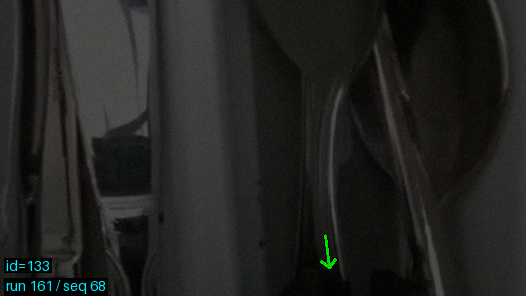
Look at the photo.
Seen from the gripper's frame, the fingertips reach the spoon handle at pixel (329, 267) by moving 0.2 inches left, 0.4 inches up and 0.3 inches back.
